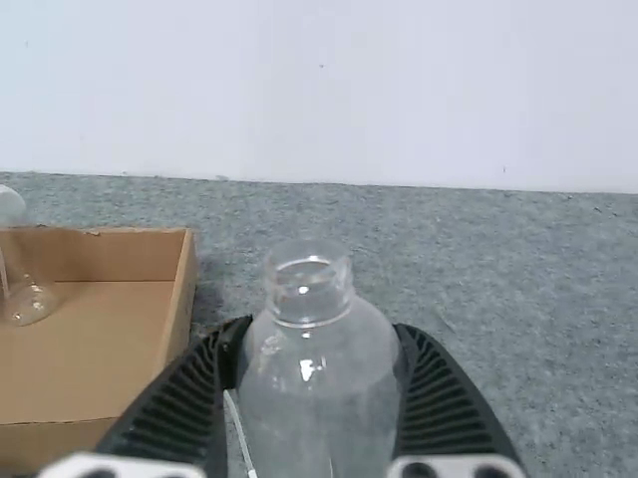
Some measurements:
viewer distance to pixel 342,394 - 4.0 in
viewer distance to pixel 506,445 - 3.1 in
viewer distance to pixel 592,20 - 14.9 in
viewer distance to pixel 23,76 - 16.2 in
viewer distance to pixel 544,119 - 16.9 in
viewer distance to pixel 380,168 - 18.1 in
